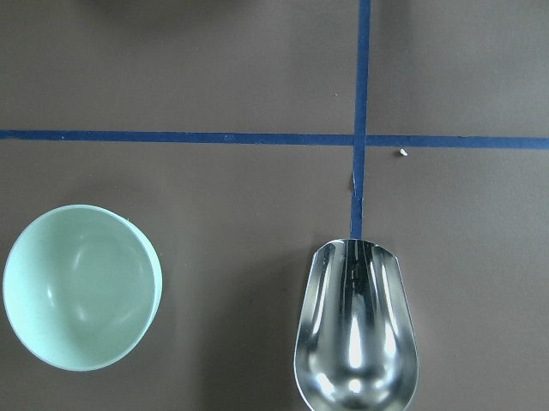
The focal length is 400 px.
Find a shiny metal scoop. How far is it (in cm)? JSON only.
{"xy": [356, 329], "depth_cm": 32.5}
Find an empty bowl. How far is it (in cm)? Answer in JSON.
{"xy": [81, 287], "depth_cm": 37.4}
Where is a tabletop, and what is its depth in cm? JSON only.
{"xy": [215, 69], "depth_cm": 37.3}
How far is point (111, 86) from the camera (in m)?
0.385
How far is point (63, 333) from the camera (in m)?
0.365
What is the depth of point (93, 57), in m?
0.388
